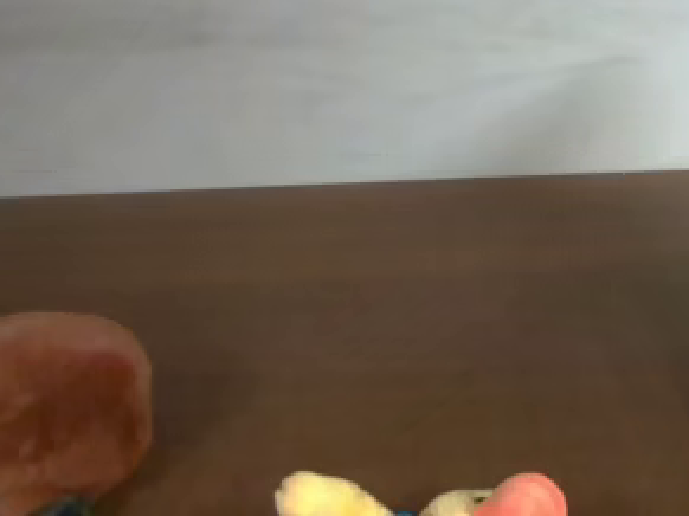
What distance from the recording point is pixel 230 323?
0.455 metres

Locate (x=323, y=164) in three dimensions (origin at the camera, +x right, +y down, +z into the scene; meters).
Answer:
(-0.014, -0.072, 0.605)

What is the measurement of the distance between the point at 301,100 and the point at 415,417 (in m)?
0.294

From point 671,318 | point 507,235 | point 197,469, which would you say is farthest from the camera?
point 507,235

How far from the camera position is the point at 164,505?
1.112ft

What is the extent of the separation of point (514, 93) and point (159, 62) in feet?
0.844

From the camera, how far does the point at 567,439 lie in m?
0.345

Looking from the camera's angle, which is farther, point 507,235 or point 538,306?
point 507,235

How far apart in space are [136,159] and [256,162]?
89 mm

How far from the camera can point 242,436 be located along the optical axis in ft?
1.214

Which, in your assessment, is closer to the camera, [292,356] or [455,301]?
[292,356]

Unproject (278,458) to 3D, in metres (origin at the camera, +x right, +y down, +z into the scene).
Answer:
(-0.028, 0.090, 0.356)

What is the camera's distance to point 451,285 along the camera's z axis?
0.470 m

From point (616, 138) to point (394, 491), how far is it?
37.2cm

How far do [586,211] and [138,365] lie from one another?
33.7 centimetres

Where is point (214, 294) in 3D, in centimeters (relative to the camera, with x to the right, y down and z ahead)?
(-7.6, 2.2, 48.3)

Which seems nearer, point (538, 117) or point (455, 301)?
point (455, 301)

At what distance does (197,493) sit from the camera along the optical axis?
13.52 inches

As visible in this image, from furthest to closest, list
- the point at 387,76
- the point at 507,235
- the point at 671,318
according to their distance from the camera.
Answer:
the point at 387,76 > the point at 507,235 > the point at 671,318

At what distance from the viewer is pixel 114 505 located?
0.343 metres

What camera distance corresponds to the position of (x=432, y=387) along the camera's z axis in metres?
0.387

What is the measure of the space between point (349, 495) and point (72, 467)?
0.126 m

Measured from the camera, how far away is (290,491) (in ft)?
0.832
